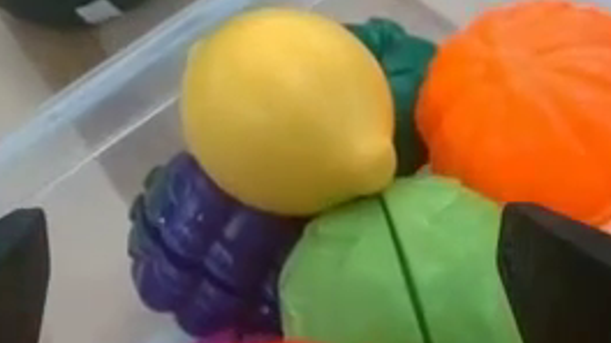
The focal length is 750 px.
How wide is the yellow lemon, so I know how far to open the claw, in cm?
4.5 cm
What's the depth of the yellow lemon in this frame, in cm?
15.1 cm
